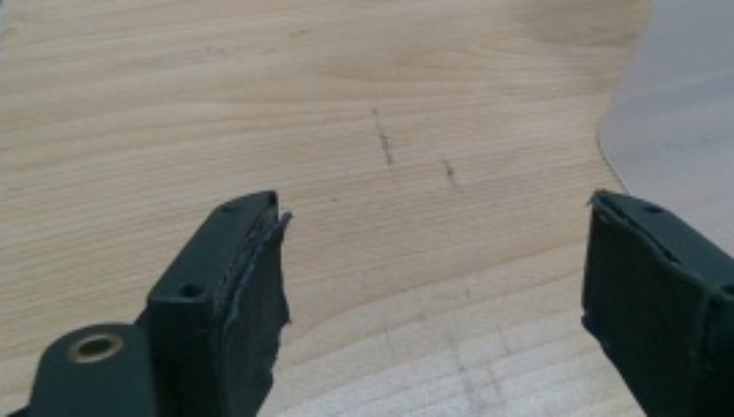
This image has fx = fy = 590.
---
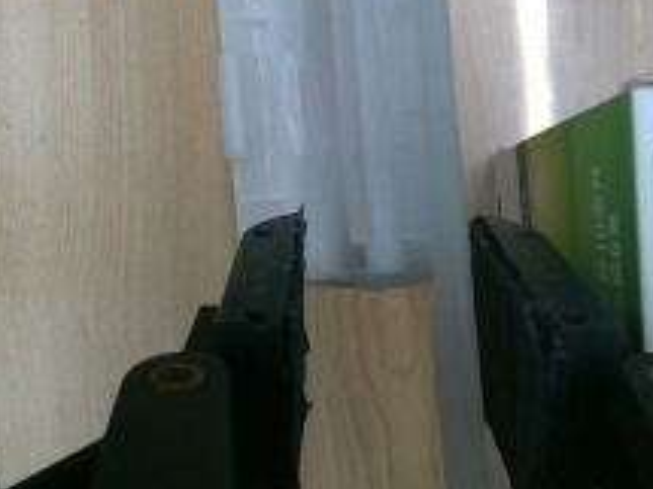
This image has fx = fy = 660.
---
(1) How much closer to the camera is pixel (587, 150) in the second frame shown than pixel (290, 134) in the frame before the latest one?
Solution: 14.0 centimetres.
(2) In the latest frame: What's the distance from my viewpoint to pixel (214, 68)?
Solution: About 18.0 centimetres.
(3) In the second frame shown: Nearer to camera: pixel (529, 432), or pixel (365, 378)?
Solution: Pixel (529, 432).
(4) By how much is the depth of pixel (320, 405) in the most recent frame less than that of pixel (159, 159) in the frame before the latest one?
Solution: 4.8 centimetres.
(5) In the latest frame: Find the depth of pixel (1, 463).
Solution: About 19.0 centimetres.
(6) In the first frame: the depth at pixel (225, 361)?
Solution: About 7.3 centimetres.
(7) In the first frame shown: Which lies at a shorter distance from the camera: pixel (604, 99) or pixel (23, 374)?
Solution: Pixel (23, 374).
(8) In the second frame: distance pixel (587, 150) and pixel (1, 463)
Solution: About 17.8 centimetres.
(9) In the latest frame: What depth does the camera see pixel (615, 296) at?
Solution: About 8.0 centimetres.
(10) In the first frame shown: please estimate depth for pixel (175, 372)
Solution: About 7.2 centimetres.
